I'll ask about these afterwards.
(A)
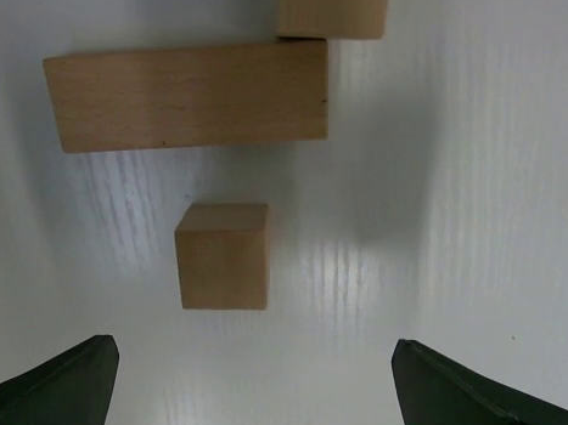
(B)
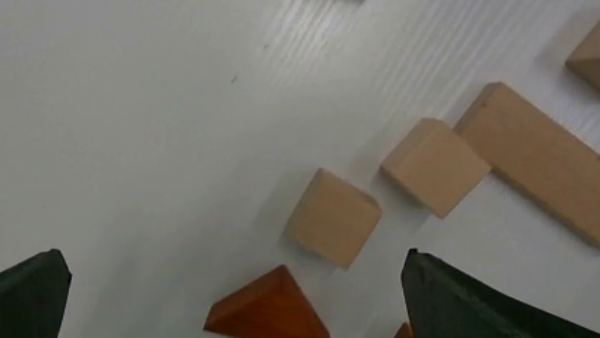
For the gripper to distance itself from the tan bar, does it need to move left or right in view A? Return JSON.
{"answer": "right"}
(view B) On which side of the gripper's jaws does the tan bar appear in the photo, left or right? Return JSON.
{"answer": "right"}
